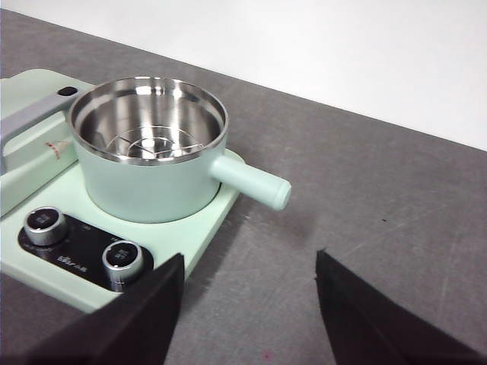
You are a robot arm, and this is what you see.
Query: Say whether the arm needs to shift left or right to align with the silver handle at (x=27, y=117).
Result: left
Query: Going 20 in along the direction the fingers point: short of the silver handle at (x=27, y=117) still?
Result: no
